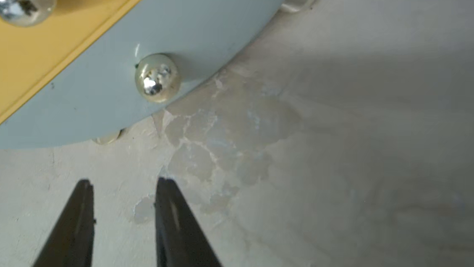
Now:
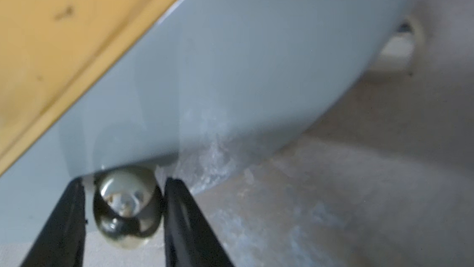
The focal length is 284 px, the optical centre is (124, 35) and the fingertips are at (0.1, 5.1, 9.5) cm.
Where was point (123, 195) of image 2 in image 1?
[158, 70]
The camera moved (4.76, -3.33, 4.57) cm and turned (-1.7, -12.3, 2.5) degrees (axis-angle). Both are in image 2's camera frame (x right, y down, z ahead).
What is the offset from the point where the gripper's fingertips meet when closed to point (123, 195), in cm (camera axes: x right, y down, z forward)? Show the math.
Match in image 1: (158, 70)
Lens distortion: small
Without the rotation = (158, 70) rotated by (1.7, 12.3, -2.5) degrees = (224, 60)
Parallax in y = 60 - 195 = -135 px
Pixels from centre = 60 - 35 = 25 px
Depth = (focal length * move down - pixels from centre * move ahead) / parallax = (284 * (-3.33) - 25 * 4.57) / (-135) = (-945.72 - 114.25) / (-135) = -1059.97 / (-135) = 7.9 cm
Right of the camera ~ 0.0 cm
Down from the camera ~ 4.1 cm
Offset = (right, down, depth) - fingertips = (0.0, 4.1, 7.9) - (0.1, 5.1, 9.5) = (-0.1, -1.0, -1.6) cm
Between the fingers? maybe
